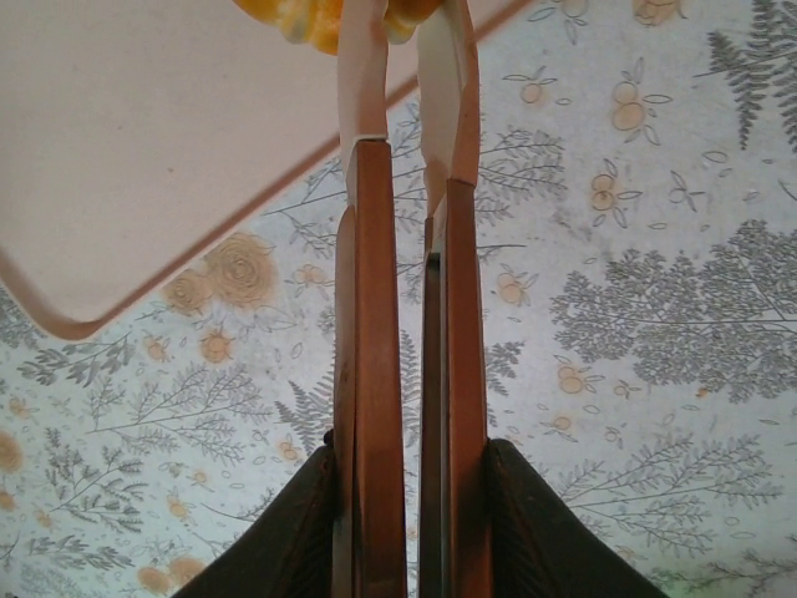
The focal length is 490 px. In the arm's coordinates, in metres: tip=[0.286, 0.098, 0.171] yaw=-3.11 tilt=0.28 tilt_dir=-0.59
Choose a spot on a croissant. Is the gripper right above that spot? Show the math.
Croissant: at (305, 21)
Where the gripper would land: (410, 465)
Offset right in the image ~ -0.050 m
Offset up in the image ~ 0.099 m
Image right, in the arm's axes = (cos(yaw), sin(yaw)) = (cos(-3.11), sin(-3.11)) = (-1.000, -0.032)
Image up, in the arm's axes = (-sin(yaw), cos(yaw)) = (0.032, -1.000)
Move = offset right * image right + offset up * image up = -0.050 * (-1.000, -0.032) + 0.099 * (0.032, -1.000) = (0.053, -0.097) m
New position = tip + move = (0.286, 0.098) + (0.053, -0.097) = (0.339, 0.001) m
Length of the move = sqrt(0.053**2 + (-0.097)**2) = 0.111 m
Lined up (within 0.02 m)? 0.111 >= 0.02, so no
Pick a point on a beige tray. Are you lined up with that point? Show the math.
Beige tray: at (156, 117)
Where the gripper would land: (410, 465)
Offset right in the image ~ -0.170 m
Offset up in the image ~ 0.079 m
Image right, in the arm's axes = (cos(yaw), sin(yaw)) = (cos(-3.11), sin(-3.11)) = (-1.000, -0.032)
Image up, in the arm's axes = (-sin(yaw), cos(yaw)) = (0.032, -1.000)
Move = offset right * image right + offset up * image up = -0.170 * (-1.000, -0.032) + 0.079 * (0.032, -1.000) = (0.173, -0.074) m
New position = tip + move = (0.286, 0.098) + (0.173, -0.074) = (0.459, 0.024) m
Length of the move = sqrt(0.173**2 + (-0.074)**2) = 0.188 m
Lined up (within 0.02 m)? 0.188 >= 0.02, so no
